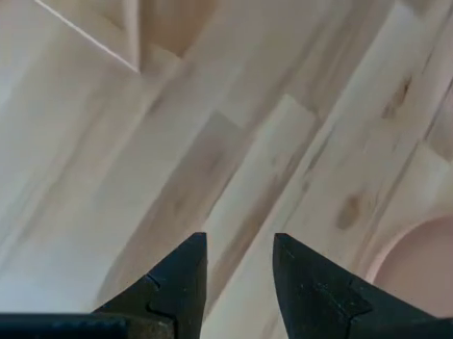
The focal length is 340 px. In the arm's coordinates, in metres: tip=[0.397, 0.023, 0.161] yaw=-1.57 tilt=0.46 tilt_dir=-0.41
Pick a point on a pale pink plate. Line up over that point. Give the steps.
Pale pink plate: at (451, 266)
Where the gripper would land: (187, 227)
Offset right in the picture ~ 0.257 m
Offset up in the picture ~ -0.040 m
Picture right, in the arm's axes = (cos(yaw), sin(yaw)) = (cos(-1.57), sin(-1.57)) = (0.001, -1.000)
Picture up, in the arm's axes = (-sin(yaw), cos(yaw)) = (1.000, 0.001)
Move = offset right * picture right + offset up * picture up = 0.257 * (0.001, -1.000) + (-0.040) * (1.000, 0.001) = (-0.040, -0.257) m
Target = tip + move = (0.397, 0.023) + (-0.040, -0.257) = (0.357, -0.234) m
Length of the move = sqrt((-0.040)**2 + (-0.257)**2) = 0.260 m
Lined up before the move (within 0.02 m)? 0.260 >= 0.02, so no
